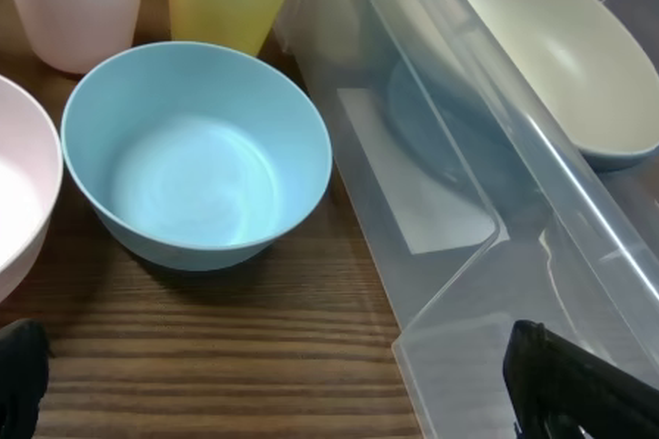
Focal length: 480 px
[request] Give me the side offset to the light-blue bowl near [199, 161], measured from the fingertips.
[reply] 43 millimetres to the left
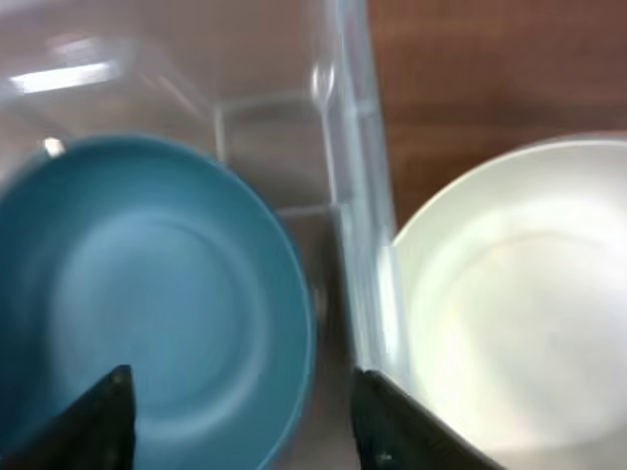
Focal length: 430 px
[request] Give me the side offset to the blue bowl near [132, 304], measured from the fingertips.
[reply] 75 millimetres to the left
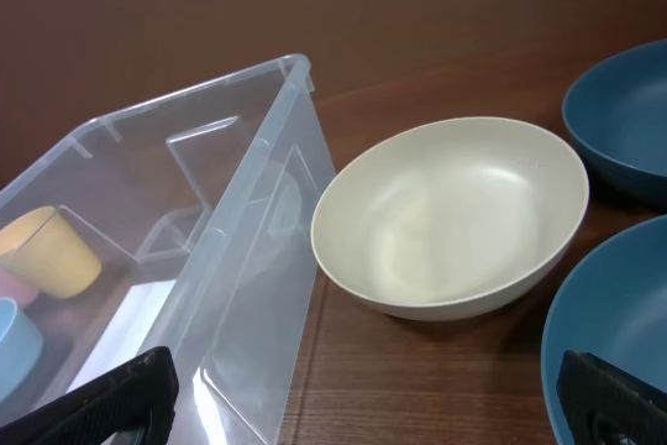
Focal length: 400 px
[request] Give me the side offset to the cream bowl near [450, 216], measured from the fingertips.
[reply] 60 millimetres to the right
